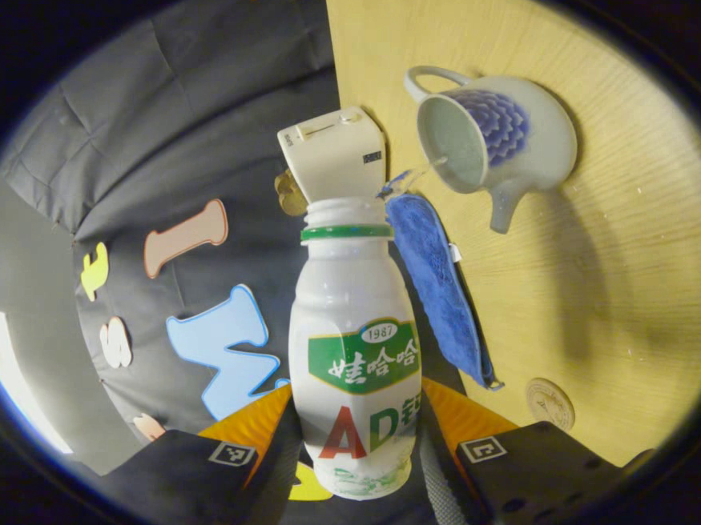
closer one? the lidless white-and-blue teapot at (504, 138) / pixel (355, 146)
The lidless white-and-blue teapot at (504, 138)
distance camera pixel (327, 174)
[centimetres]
About 36.0 centimetres
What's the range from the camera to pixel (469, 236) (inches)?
About 10.2 inches
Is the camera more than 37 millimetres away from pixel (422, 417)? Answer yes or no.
Yes
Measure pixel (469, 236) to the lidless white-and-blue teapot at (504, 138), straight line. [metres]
About 0.201 metres
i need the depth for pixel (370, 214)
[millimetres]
About 95 millimetres
